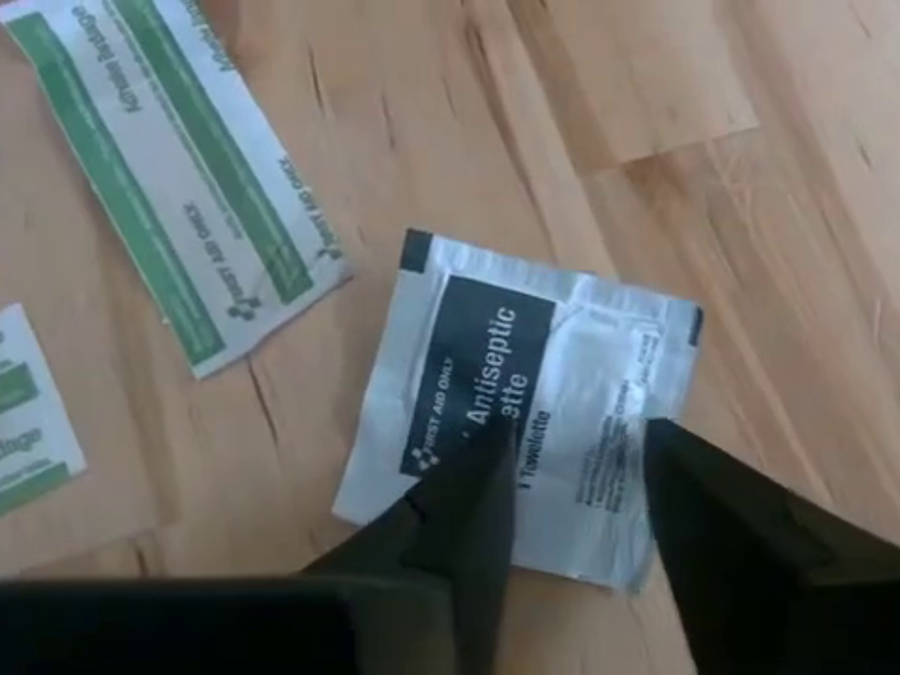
I'd like to know the vertical offset, gripper frame, from my fingers' line to the white antiseptic packet at [537, 375].
A. up by 2.0 cm B. down by 2.0 cm
A

What side-to-side motion aligns the claw with the white antiseptic packet at [537, 375]?
Left by 0.9 cm.

